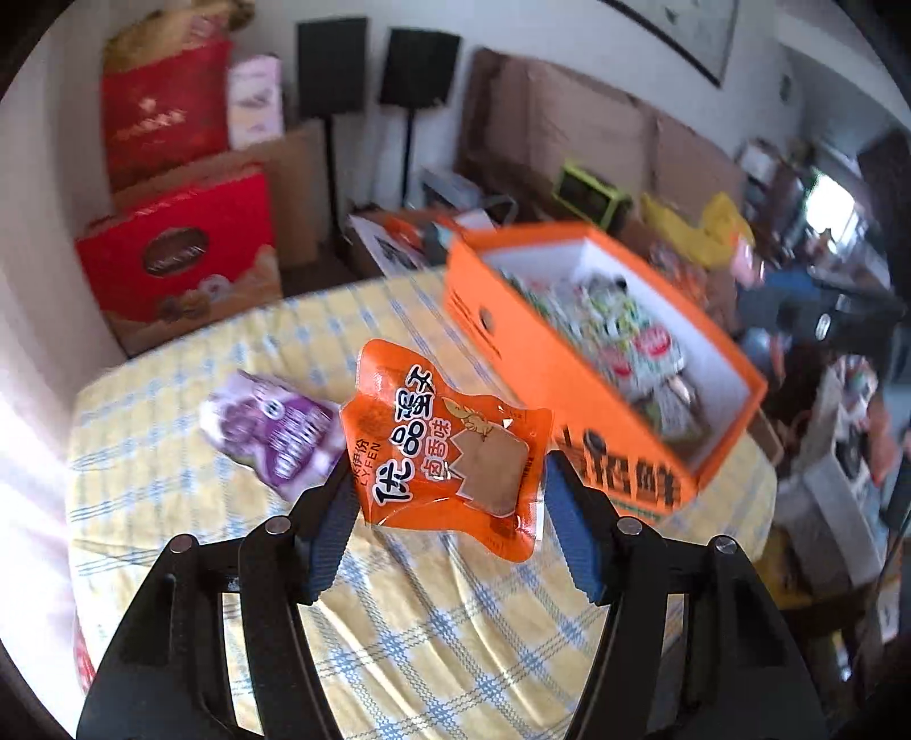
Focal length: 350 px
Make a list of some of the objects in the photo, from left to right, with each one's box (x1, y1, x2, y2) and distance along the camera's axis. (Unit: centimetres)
purple snack packet: [200, 371, 346, 503], 19.1 cm
orange cardboard box: [445, 223, 766, 520], 18.2 cm
brown sofa: [457, 48, 745, 223], 76.9 cm
yellow plastic bag: [641, 192, 754, 269], 84.2 cm

